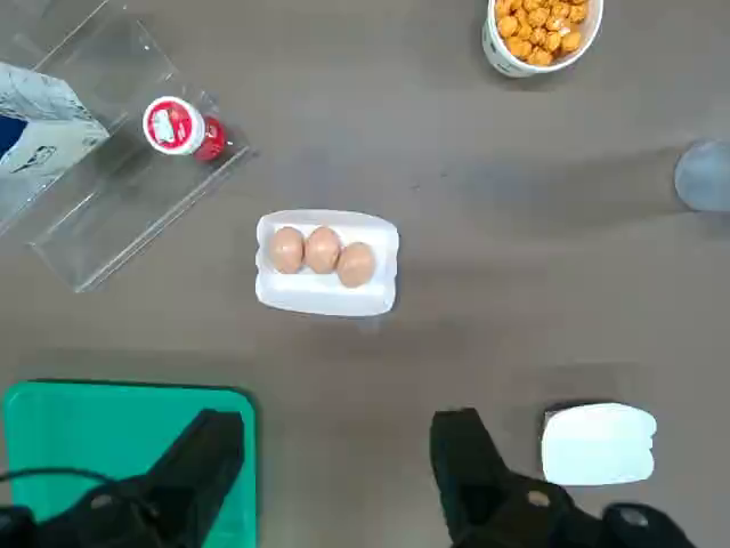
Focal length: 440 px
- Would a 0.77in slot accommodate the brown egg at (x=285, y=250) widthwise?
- no
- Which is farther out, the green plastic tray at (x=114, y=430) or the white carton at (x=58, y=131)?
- the green plastic tray
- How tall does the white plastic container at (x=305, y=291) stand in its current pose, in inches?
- approx. 1.0in
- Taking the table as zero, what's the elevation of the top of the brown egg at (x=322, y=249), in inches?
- approx. 1.6in
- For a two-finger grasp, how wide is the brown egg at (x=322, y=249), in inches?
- approx. 1.6in
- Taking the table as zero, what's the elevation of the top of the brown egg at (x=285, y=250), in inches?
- approx. 1.6in
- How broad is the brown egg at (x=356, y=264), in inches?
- approx. 1.7in
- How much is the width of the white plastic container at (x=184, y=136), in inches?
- approx. 2.3in
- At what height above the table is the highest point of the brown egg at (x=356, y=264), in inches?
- approx. 1.6in
